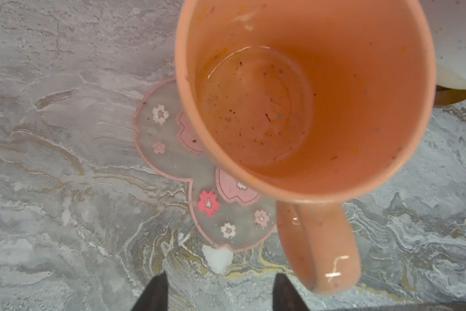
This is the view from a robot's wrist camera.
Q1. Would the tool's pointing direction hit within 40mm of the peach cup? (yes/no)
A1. No.

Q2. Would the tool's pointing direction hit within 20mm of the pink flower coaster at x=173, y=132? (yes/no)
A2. No.

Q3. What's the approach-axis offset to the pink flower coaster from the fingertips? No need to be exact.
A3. About 100mm.

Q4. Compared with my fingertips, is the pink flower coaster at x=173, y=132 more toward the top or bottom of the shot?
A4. Top.

